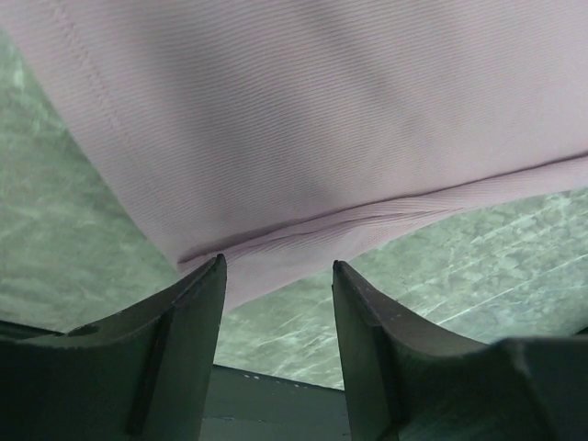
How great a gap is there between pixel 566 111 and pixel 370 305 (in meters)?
0.183

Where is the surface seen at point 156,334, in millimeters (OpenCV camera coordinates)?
(-29, 24, 77)

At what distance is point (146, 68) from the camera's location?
12.4 centimetres

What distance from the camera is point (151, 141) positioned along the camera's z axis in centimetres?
14.2

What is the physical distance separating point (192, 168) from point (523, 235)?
9.82 inches

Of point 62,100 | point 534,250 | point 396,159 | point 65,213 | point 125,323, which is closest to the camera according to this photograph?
point 125,323

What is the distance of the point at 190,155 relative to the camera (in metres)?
0.151

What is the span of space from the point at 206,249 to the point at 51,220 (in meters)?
0.070

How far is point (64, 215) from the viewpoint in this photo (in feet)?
0.502

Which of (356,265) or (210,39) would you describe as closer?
(210,39)

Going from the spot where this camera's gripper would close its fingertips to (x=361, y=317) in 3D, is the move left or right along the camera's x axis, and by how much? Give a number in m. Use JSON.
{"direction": "right", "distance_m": 0.023}

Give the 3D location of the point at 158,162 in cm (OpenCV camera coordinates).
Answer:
(-5.6, -2.5, 14.8)

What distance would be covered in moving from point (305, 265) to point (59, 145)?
0.434 feet

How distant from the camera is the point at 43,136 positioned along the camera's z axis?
129mm

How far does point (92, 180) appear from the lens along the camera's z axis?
5.74 inches

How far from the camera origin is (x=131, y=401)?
0.066 metres

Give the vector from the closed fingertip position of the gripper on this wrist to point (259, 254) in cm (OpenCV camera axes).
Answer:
(-1.1, -0.1, 3.9)

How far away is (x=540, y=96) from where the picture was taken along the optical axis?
182 millimetres

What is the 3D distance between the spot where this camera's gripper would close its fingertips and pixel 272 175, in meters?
0.044

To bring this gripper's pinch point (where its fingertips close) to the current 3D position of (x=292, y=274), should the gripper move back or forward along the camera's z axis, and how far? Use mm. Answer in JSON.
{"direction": "forward", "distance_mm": 61}

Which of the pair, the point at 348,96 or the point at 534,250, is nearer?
the point at 348,96

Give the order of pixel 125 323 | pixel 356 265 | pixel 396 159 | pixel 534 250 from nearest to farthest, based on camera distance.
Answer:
pixel 125 323, pixel 396 159, pixel 356 265, pixel 534 250

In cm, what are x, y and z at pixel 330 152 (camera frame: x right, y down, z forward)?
(1.8, -3.3, 16.8)

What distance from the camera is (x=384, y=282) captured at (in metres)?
0.259

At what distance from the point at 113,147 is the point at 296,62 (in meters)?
0.078

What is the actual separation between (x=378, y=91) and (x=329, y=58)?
0.095 ft

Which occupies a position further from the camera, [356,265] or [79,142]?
[356,265]
